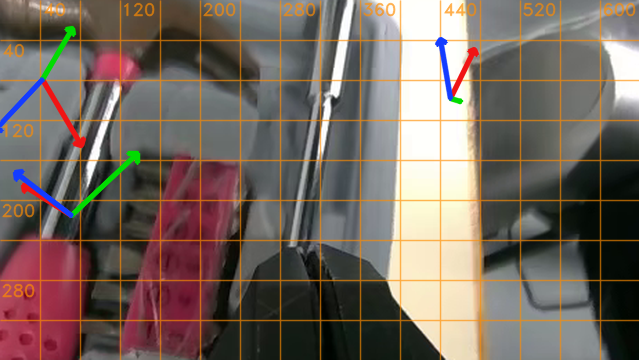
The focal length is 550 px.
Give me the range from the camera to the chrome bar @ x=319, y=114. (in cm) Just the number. 13.8
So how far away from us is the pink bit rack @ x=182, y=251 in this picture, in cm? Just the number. 11.7
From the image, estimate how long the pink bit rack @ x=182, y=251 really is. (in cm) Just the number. 4.4
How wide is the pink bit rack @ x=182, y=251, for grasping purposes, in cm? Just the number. 1.7
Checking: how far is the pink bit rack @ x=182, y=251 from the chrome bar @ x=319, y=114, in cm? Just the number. 5.0
